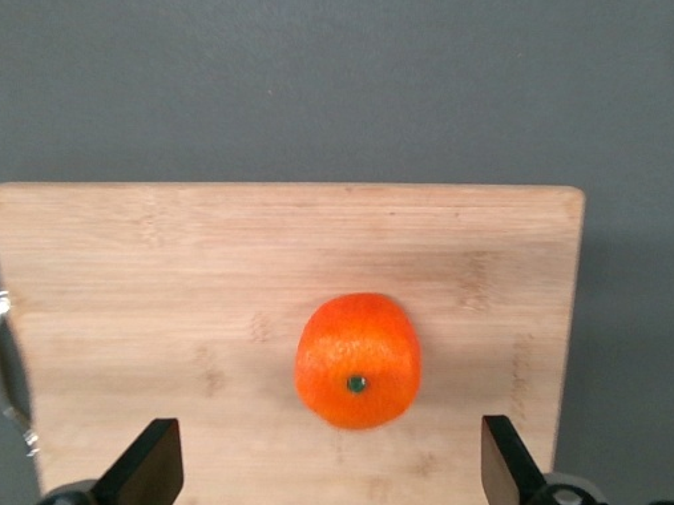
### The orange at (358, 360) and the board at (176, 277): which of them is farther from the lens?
the board

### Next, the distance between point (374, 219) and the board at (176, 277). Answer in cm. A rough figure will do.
about 12 cm

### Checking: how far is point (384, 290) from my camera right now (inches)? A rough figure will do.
about 12 in

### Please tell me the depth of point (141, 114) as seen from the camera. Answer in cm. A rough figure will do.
about 29 cm

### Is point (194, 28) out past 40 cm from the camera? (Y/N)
N

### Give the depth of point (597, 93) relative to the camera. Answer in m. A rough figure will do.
about 0.27 m

